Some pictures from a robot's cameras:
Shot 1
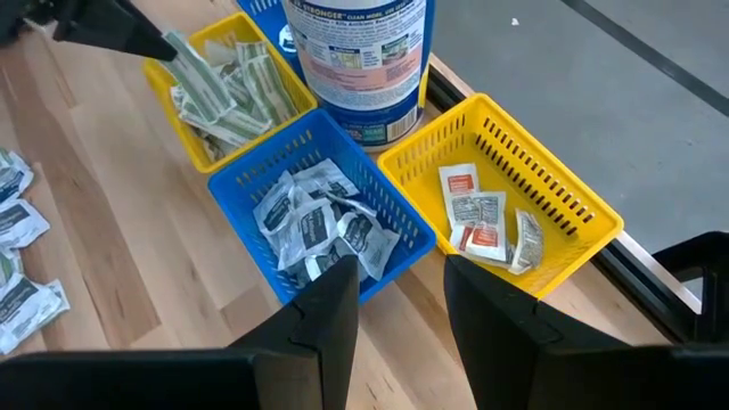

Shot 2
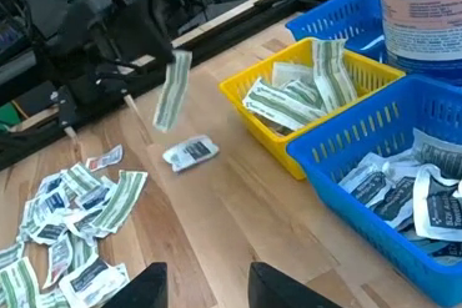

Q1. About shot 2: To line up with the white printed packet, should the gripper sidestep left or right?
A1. right

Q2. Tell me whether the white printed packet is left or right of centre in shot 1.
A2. left

